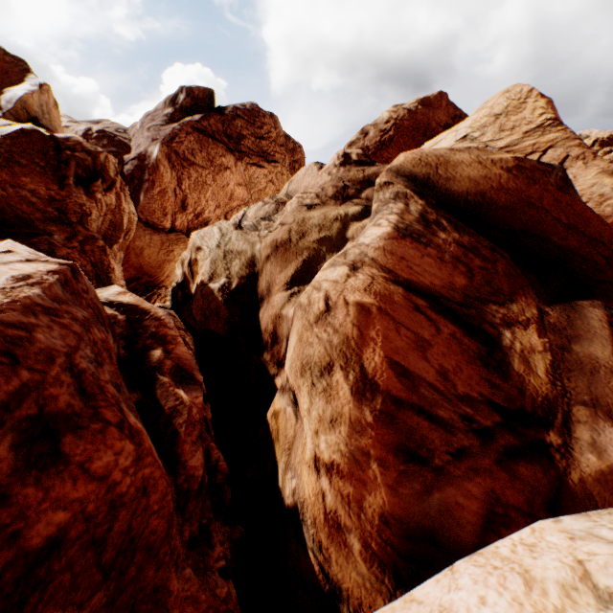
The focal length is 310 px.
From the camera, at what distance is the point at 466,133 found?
116ft

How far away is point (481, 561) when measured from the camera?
9.36 ft

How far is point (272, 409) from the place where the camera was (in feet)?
23.4

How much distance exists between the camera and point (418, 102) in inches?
2105

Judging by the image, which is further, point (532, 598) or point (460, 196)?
point (460, 196)

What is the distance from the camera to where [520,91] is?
34625 millimetres

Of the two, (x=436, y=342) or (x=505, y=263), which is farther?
(x=505, y=263)

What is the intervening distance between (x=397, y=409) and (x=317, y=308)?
80.1 inches

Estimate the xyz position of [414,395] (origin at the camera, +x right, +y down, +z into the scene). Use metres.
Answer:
(1.64, 1.35, 4.66)

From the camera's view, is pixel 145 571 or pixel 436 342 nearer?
pixel 145 571

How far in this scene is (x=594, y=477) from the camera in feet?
15.0

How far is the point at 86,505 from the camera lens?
2.27m

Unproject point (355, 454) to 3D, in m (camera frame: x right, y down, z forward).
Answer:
(0.70, 2.11, 4.36)

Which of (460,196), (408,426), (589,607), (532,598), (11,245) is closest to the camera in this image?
(589,607)

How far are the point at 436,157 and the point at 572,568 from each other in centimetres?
799

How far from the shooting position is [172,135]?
26.0 metres

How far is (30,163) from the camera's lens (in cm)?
796

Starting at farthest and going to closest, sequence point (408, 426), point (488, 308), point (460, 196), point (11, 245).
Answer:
point (460, 196) > point (488, 308) > point (408, 426) > point (11, 245)

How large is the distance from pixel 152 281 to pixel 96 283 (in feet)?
59.9

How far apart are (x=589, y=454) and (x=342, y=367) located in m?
4.02

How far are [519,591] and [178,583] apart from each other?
11.0 feet

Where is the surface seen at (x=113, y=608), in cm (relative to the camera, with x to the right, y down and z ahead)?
(-160, 251, 255)

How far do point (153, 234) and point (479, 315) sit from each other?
26.5 meters
